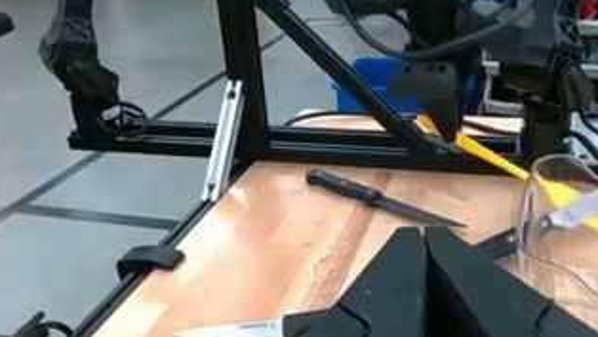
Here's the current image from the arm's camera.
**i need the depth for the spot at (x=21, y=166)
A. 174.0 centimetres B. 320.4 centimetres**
B. 320.4 centimetres

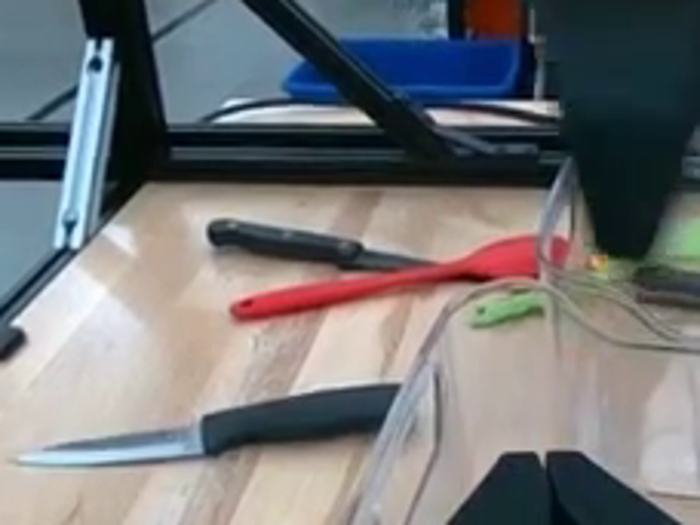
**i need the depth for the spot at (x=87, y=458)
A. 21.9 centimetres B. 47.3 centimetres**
B. 47.3 centimetres

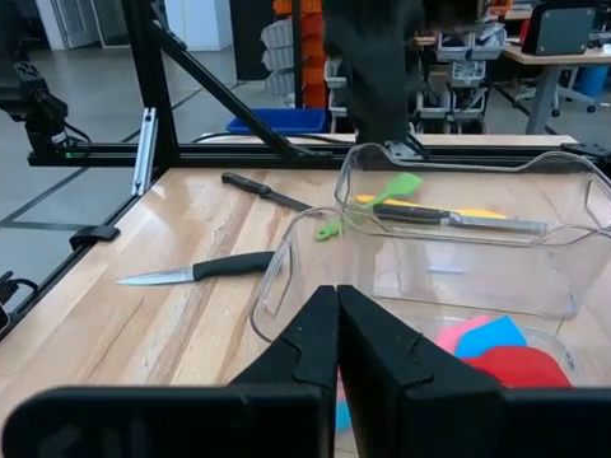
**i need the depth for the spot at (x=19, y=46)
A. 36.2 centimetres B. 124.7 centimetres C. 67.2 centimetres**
C. 67.2 centimetres

